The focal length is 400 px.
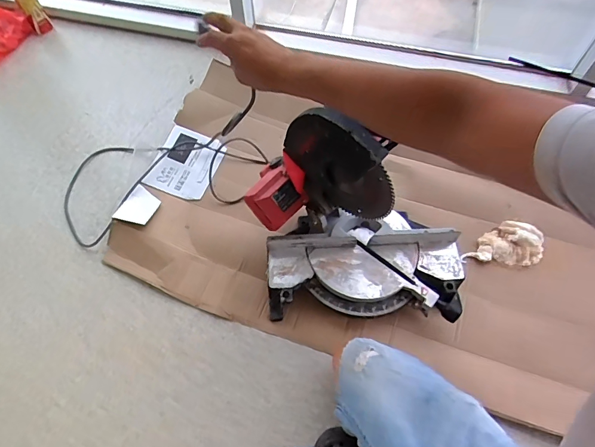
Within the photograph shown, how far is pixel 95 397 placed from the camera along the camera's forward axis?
33.35 inches

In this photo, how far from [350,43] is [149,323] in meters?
0.99

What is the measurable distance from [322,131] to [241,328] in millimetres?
490

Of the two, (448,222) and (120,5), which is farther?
(120,5)

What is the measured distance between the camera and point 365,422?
2.074 ft

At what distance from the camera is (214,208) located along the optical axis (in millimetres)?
1059

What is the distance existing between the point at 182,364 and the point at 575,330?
85.5 cm

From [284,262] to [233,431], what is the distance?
36.4 cm

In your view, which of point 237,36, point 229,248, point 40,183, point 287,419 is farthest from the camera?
point 40,183

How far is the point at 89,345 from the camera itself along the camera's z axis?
894 mm

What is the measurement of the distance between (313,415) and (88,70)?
4.143ft

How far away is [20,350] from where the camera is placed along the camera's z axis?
0.88 meters

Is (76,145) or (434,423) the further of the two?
(76,145)

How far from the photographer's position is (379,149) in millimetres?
633

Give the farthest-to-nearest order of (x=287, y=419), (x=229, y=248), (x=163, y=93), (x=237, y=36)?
(x=163, y=93) → (x=229, y=248) → (x=287, y=419) → (x=237, y=36)

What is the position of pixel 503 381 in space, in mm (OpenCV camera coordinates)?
(418, 320, 802)

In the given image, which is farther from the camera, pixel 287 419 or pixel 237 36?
pixel 287 419

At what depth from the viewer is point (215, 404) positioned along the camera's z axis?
82.8cm

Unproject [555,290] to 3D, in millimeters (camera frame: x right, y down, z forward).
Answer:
(572, 149, 878)

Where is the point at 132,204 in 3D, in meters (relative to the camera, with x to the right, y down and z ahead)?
(-0.420, -0.049, 1.005)

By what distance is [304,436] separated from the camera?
0.80 meters

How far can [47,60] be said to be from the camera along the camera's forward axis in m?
1.34

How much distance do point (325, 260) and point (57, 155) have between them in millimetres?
845
